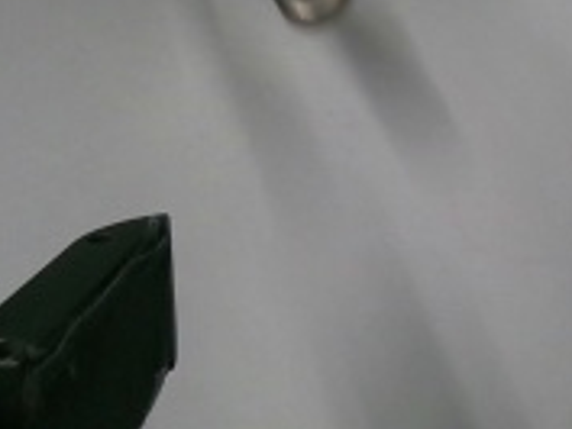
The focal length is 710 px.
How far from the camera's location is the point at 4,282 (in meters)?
0.20

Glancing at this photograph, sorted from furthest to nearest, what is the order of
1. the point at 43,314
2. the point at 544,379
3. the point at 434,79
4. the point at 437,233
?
the point at 434,79 → the point at 437,233 → the point at 544,379 → the point at 43,314

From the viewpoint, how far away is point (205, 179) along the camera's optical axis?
20.0cm

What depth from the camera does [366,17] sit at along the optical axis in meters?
0.21

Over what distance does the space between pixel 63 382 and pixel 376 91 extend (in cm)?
14.8

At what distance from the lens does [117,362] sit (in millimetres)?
81

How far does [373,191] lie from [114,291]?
115 millimetres

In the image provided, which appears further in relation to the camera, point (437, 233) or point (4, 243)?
point (4, 243)

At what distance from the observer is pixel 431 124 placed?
0.626ft

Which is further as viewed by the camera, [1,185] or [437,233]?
[1,185]

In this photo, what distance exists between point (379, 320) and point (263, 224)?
0.138 ft

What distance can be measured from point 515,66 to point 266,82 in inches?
2.88

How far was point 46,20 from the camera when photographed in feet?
0.81

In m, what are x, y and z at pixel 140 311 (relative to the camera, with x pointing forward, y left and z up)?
(0.087, 0.017, -0.012)

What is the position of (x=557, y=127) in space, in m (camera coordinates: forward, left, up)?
(0.181, -0.073, 0.023)

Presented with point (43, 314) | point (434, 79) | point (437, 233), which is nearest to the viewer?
point (43, 314)

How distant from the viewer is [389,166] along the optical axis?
0.19m

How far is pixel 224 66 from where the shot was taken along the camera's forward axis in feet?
0.72

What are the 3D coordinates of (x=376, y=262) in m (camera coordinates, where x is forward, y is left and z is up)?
(0.175, -0.023, -0.012)

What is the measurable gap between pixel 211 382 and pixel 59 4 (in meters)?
0.15

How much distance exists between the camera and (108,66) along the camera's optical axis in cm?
23.0

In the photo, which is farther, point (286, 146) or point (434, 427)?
point (286, 146)
